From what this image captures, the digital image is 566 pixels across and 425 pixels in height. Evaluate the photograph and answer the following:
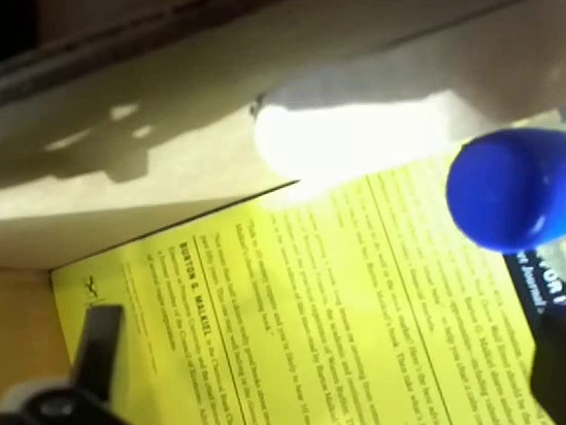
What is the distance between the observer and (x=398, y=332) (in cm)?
28.2

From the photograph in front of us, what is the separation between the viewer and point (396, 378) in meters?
0.279

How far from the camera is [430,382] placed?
10.88 inches

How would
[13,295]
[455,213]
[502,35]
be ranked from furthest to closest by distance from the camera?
[13,295] → [455,213] → [502,35]

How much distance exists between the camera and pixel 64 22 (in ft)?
1.274

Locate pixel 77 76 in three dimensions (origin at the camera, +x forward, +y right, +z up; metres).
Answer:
(0.108, -0.030, 0.020)

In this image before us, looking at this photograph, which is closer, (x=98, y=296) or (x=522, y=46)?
(x=522, y=46)

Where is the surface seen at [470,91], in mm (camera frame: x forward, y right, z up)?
(167, 39, 25)

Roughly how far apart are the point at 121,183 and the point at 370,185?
129 mm

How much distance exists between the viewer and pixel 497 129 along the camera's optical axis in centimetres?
17.9

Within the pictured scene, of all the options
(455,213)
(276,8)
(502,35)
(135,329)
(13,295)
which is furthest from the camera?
(135,329)

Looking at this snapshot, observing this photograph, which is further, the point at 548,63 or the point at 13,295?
the point at 13,295

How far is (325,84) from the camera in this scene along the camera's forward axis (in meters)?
0.154

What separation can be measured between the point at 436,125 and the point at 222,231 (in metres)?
0.145

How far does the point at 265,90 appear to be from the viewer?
150 mm

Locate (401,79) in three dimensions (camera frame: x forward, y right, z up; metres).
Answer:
(0.159, 0.023, 0.027)

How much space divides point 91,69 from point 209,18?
1.8 centimetres

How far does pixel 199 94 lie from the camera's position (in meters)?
0.136

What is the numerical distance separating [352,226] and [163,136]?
14.7cm

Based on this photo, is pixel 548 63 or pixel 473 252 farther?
pixel 473 252

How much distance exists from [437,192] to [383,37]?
0.152 meters

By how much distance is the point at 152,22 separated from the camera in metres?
0.107
